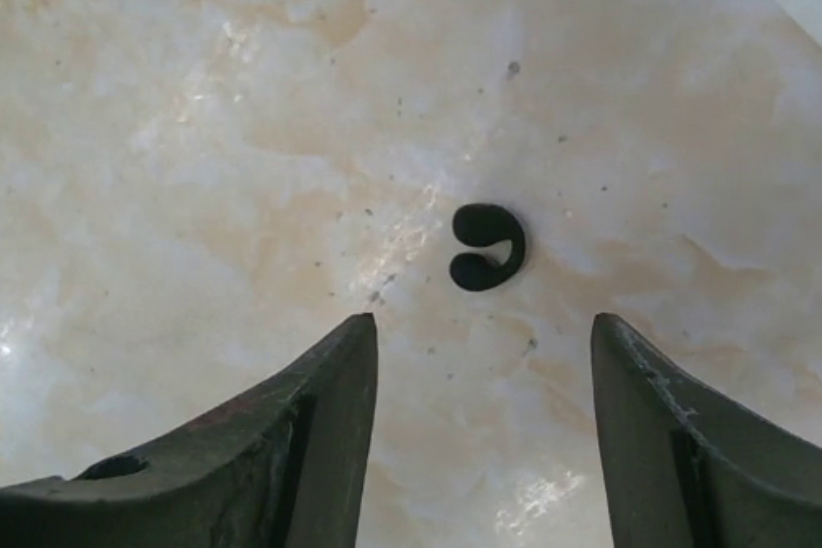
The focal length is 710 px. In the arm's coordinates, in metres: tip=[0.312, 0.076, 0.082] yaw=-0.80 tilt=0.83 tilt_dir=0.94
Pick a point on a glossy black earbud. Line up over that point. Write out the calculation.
Glossy black earbud: pixel (485, 226)
Where the gripper would land: (531, 287)
Offset right in the image ≈ -0.014 m
Offset up in the image ≈ 0.019 m
Image right, in the arm's axes = (cos(yaw), sin(yaw)) = (cos(-0.80), sin(-0.80)) = (0.697, -0.717)
Image up, in the arm's axes = (-sin(yaw), cos(yaw)) = (0.717, 0.697)
Move = offset right · image right + offset up · image up = -0.014 · (0.697, -0.717) + 0.019 · (0.717, 0.697) = (0.004, 0.023) m
New position = tip + move = (0.312, 0.076) + (0.004, 0.023) = (0.316, 0.099) m
Distance to move = √(0.004² + 0.023²) = 0.023 m
Lined up to begin with (within 0.02 m)? 0.023 ≥ 0.02, so no
